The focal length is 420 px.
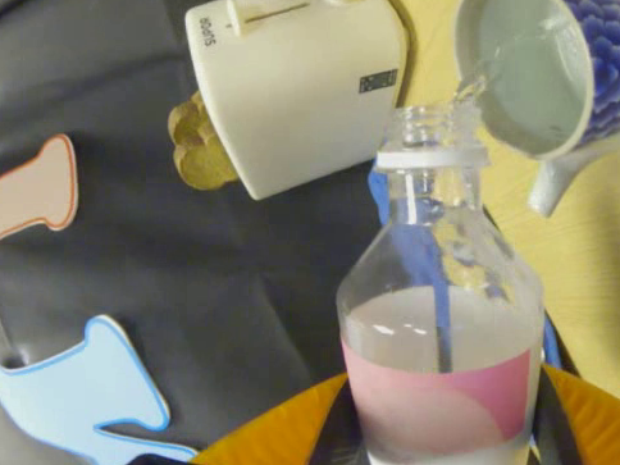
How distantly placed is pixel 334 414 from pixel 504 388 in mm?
54

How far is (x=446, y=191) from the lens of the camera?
10.0 centimetres

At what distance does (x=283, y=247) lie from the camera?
1.493ft

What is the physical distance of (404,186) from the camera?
0.103 metres

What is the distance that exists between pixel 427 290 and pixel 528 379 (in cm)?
4.5

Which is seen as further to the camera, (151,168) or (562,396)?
(151,168)

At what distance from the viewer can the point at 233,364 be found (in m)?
0.431

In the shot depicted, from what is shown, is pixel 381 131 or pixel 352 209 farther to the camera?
pixel 352 209

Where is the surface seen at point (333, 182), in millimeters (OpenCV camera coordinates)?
(26, -65, 471)

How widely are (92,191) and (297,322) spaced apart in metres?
0.308

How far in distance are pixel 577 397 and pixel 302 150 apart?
31.9 centimetres

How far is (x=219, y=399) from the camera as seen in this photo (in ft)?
1.389

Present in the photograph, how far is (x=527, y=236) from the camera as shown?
264mm

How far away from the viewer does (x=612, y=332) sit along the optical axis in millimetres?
208

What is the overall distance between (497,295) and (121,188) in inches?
18.39

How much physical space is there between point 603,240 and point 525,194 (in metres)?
0.070

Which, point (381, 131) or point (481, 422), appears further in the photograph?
point (381, 131)

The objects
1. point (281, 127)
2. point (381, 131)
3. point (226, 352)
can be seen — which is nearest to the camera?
point (281, 127)

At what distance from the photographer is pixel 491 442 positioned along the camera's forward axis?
99 millimetres

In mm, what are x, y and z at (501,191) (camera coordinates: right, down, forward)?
(138, -33, 272)

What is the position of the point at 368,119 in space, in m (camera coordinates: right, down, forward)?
(0.049, -0.115, 0.354)

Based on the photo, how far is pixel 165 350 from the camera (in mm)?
434

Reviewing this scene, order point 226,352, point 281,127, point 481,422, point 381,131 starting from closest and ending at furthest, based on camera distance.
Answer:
point 481,422 → point 281,127 → point 381,131 → point 226,352
